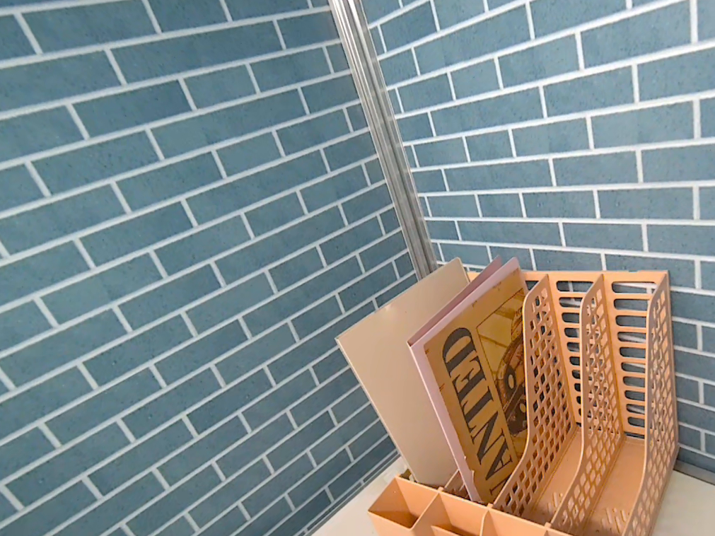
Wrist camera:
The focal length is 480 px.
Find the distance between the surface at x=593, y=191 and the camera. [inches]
roughly 22.6 in
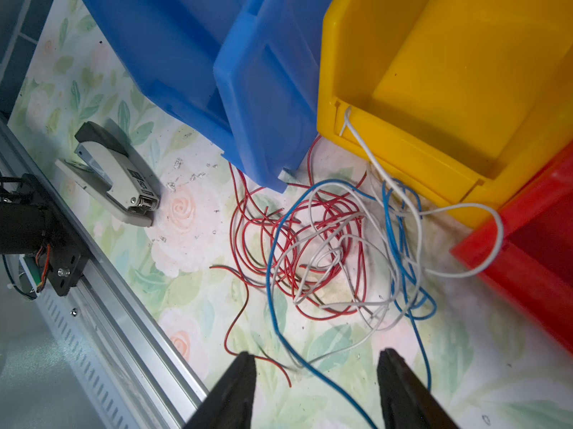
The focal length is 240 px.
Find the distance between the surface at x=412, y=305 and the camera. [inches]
roughly 6.2 in
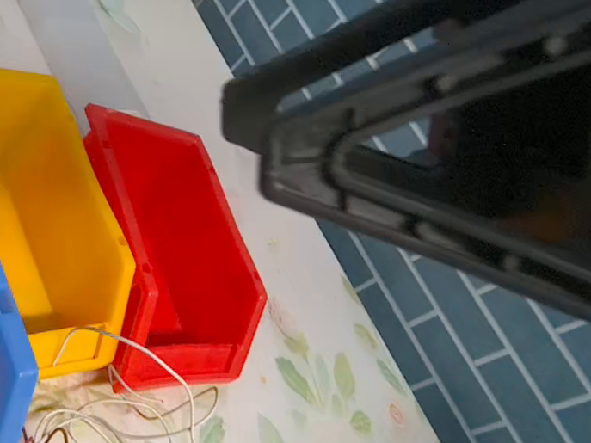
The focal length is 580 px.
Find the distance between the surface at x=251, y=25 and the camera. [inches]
roughly 32.7 in
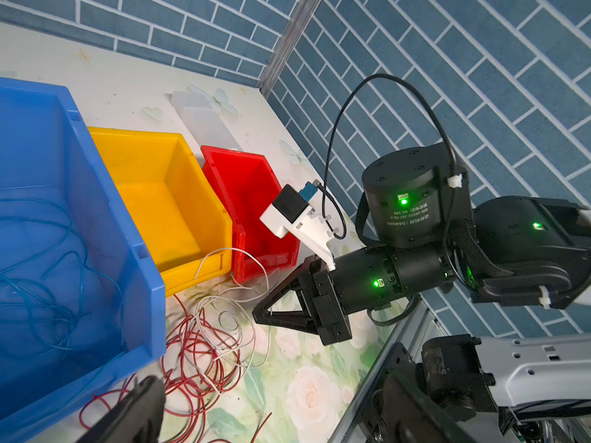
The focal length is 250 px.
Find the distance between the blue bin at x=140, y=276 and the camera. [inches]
roughly 6.8 in
